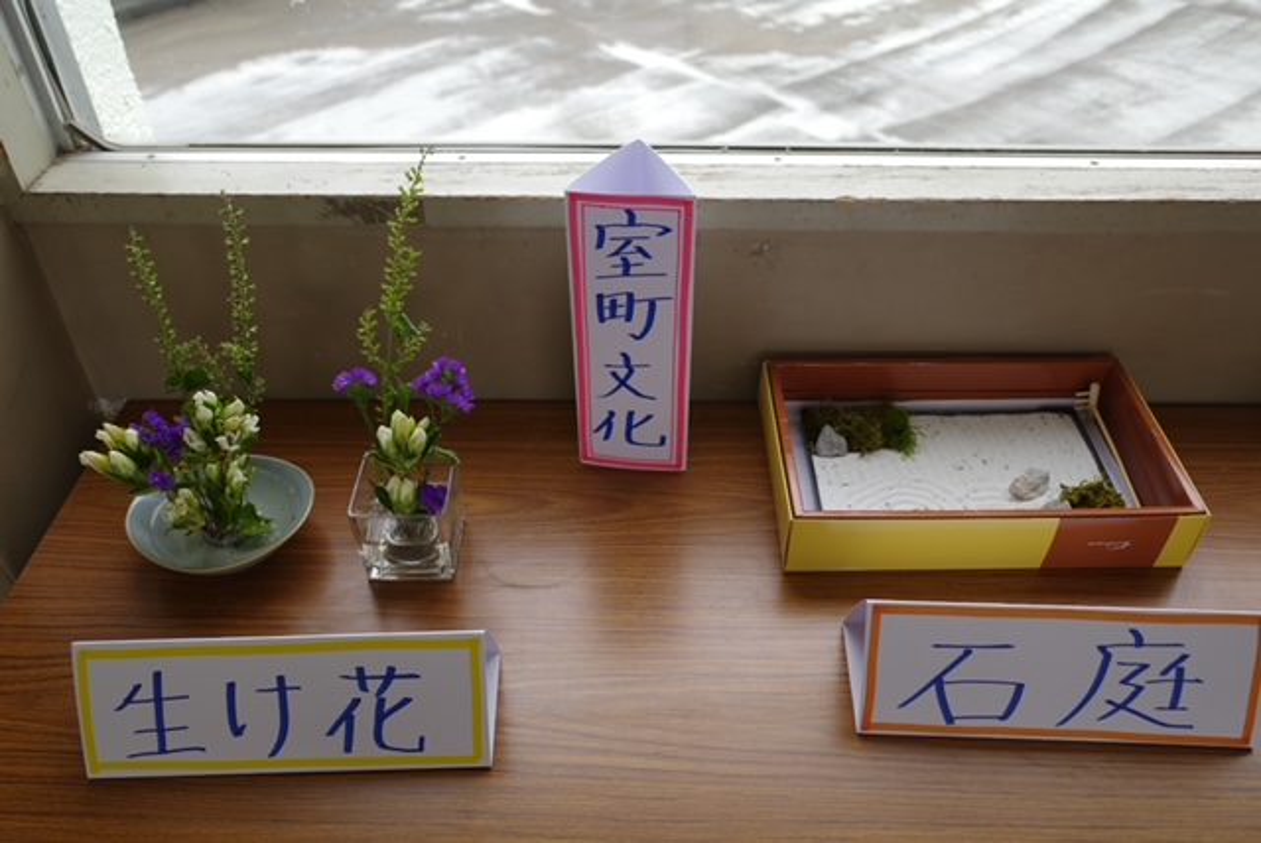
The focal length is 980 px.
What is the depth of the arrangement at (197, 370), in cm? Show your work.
Endpoints: (225, 198), (248, 542)
Real span ~ 19.4 cm
Span in the image = sqrt((248 - 225)**2 + (542 - 198)**2) = 345 px
Distance from the camera = focal length * real span / span in the image = 980 * 19.4 / 345 = 55.1 cm
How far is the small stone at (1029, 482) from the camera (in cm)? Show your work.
Endpoints: (1009, 485), (1049, 485)
Real span ~ 2.6 cm
Span in the image = 1049 - 1009 = 40 px
Distance from the camera = focal length * real span / span in the image = 980 * 2.6 / 40 = 63.7 cm
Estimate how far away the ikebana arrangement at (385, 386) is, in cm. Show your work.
Endpoints: (407, 171), (452, 580)
Real span ~ 22.9 cm
Span in the image = sqrt((452 - 407)**2 + (580 - 171)**2) = 411 px
Distance from the camera = focal length * real span / span in the image = 980 * 22.9 / 411 = 54.6 cm
